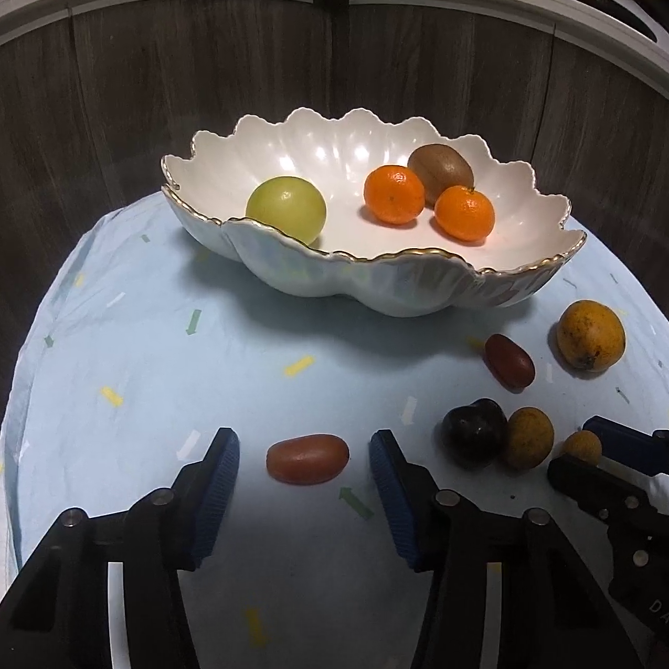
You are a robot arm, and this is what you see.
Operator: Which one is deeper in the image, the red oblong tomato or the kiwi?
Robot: kiwi
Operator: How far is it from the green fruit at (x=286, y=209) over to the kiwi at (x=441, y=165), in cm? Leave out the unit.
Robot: 15.1
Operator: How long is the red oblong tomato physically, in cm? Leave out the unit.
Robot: 3.1
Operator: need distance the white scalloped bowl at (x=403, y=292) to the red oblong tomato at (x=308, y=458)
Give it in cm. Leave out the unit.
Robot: 7.0
